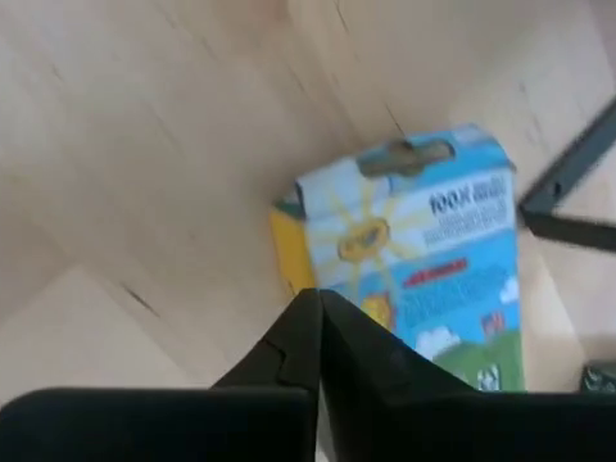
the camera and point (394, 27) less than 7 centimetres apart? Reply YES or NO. NO.
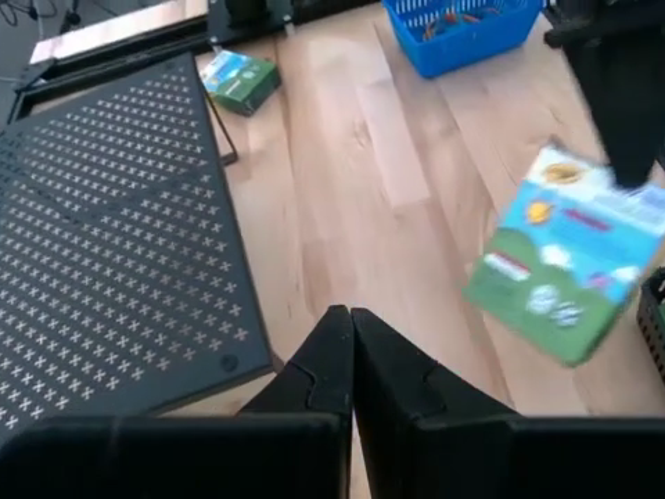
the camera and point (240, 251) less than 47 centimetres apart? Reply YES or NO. YES.
